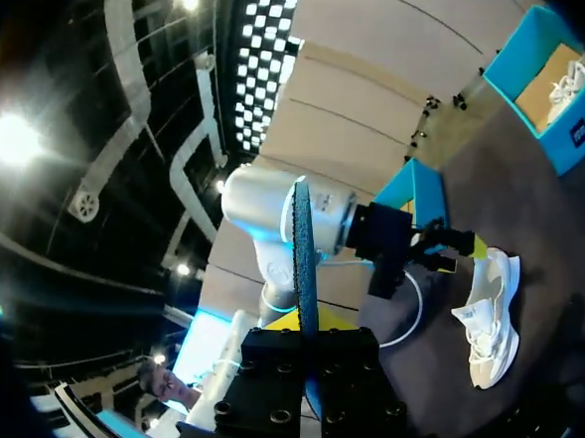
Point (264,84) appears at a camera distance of 14.6 ft.
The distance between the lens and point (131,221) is 12.7 ft.
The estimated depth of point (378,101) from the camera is 7.2 ft.
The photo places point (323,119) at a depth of 7.7 ft.
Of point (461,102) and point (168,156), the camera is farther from point (168,156).
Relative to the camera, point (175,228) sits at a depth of 18.3 ft.
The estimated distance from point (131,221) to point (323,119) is 15.1 ft.
